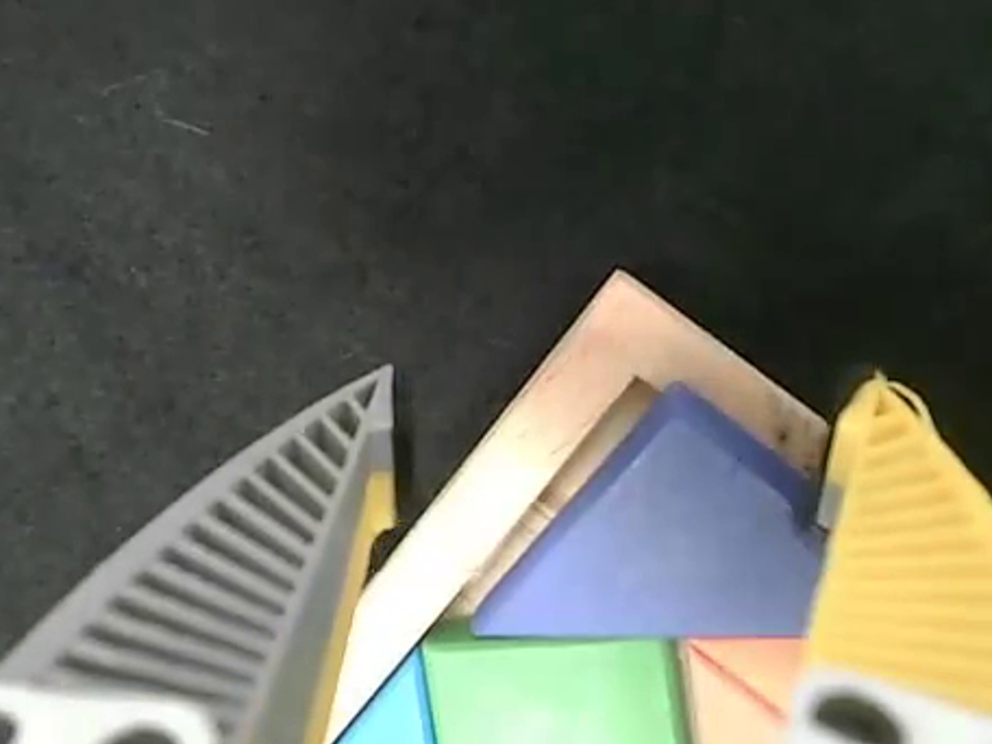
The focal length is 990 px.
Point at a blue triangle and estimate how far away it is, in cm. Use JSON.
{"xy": [684, 540], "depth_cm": 12.4}
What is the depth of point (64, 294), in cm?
14.0
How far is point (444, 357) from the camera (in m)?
0.132
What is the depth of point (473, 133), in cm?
12.7
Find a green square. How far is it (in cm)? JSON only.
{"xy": [525, 710], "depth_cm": 13.4}
